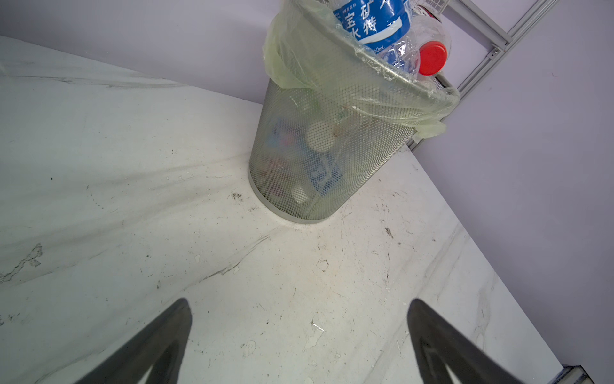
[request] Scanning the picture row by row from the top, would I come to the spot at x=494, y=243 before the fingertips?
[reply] yes
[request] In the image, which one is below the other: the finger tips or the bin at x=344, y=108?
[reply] the finger tips
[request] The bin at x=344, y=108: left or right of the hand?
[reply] right
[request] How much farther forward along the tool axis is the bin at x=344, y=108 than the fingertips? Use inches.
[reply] about 7.5 inches
